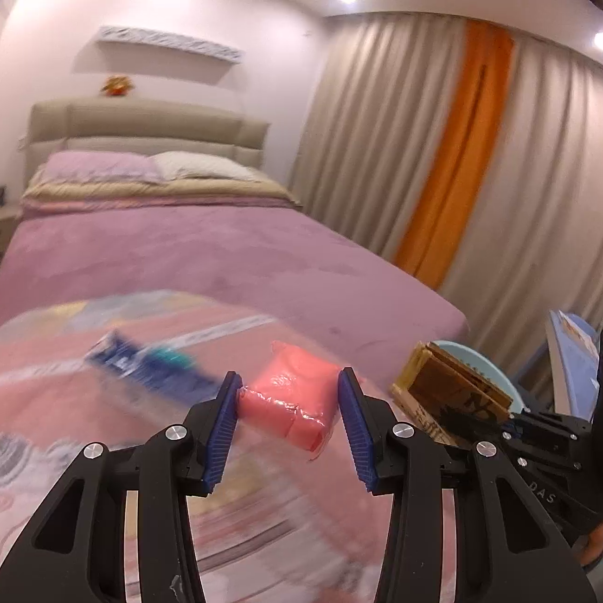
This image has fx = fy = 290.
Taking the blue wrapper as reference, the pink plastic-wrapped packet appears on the right side in the photo.
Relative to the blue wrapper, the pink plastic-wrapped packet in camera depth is closer.
